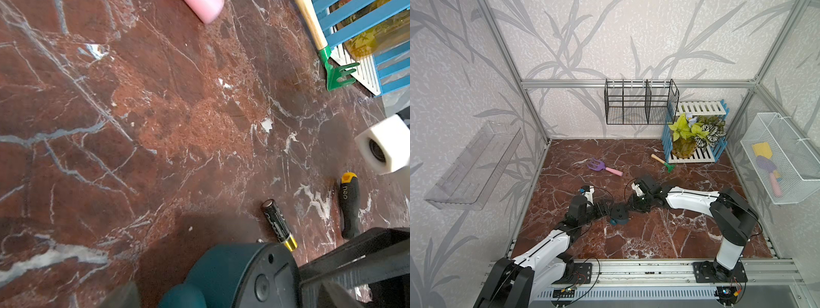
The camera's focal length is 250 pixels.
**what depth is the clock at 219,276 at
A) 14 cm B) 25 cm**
A

